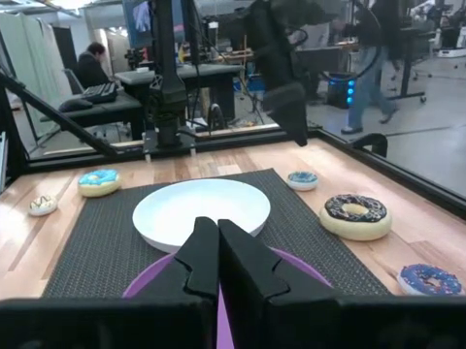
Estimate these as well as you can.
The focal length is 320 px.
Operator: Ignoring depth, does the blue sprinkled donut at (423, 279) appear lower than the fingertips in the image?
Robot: Yes.
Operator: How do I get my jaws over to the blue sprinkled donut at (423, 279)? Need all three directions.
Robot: Right: 8 in / down: 6 in / forward: 6 in.
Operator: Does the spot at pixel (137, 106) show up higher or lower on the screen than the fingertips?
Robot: Higher.
